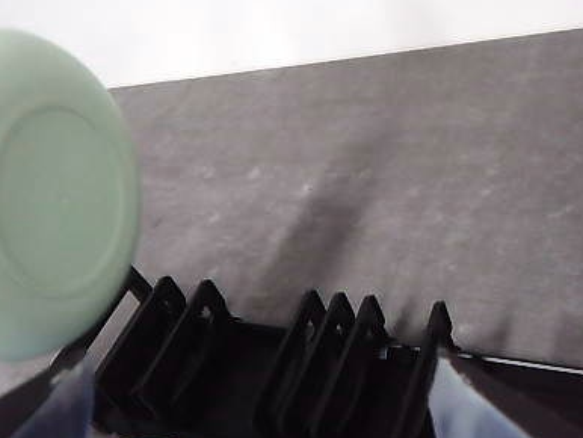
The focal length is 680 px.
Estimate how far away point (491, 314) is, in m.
0.497
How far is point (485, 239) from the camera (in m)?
0.549
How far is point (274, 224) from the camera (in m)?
0.677
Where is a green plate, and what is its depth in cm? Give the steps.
Location: (8, 166)
Opposite edges: (9, 30), (9, 358)
Size in the image = 358 - 30 = 328 px
True size: about 18.3 cm
Depth = focal length * true size / size in the image = 680 * 18.3 / 328 = 37.9 cm
